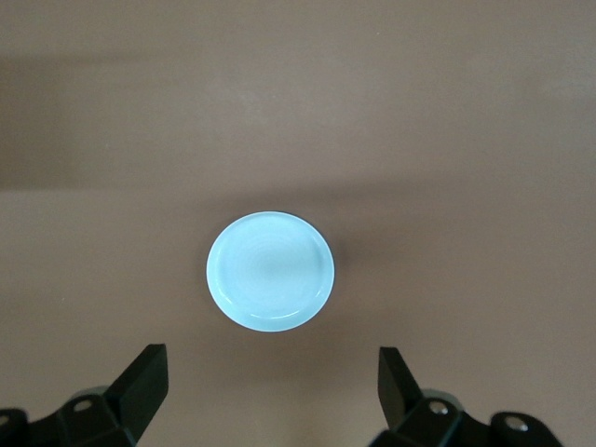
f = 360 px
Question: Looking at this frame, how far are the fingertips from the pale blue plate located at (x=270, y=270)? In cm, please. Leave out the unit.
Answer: 37.9

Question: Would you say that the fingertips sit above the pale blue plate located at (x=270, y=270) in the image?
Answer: no

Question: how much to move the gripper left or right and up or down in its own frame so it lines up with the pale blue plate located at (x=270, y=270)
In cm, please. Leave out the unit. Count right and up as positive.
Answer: (-3.0, -5.2)

